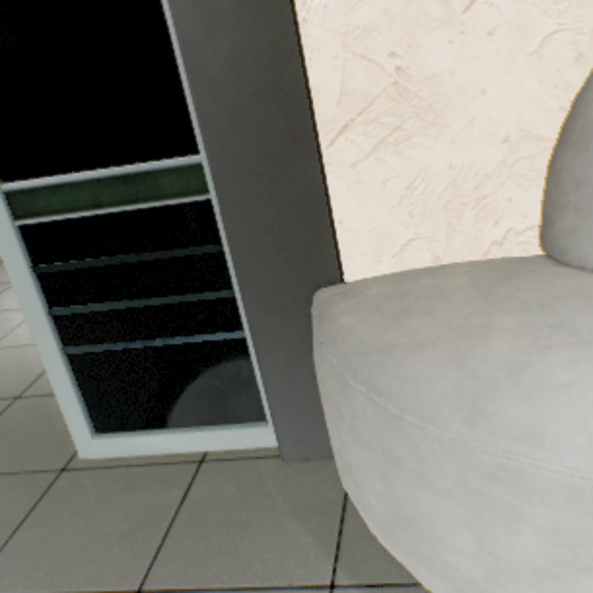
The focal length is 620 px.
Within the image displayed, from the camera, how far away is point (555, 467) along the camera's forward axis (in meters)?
0.90

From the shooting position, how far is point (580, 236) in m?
1.34

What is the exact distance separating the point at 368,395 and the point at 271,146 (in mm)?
714

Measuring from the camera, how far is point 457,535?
3.50 feet

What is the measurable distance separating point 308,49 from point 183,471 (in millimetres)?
1346

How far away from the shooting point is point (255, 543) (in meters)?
1.70

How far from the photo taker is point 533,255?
5.02ft

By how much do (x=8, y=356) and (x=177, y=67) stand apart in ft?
6.92

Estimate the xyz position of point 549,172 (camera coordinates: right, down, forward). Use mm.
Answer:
(607, -298, 1425)

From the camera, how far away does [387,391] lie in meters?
1.15

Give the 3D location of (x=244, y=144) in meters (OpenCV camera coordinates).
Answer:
(-0.13, -0.39, 1.58)

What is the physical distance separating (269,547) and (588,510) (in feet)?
3.27

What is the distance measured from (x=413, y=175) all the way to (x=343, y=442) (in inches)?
27.1

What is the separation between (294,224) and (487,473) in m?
0.88

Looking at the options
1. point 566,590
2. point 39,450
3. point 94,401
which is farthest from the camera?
point 39,450

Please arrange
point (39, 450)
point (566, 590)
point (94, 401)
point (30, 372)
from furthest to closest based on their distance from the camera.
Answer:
point (30, 372) > point (39, 450) > point (94, 401) > point (566, 590)

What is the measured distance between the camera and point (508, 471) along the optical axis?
952mm

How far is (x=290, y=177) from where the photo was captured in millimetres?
1596

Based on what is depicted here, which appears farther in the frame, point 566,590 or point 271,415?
point 271,415

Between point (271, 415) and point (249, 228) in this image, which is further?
point (271, 415)

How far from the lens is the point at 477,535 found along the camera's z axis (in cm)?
103

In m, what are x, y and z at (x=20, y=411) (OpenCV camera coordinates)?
(-1.11, 0.46, 2.66)

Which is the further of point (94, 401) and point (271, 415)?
point (94, 401)
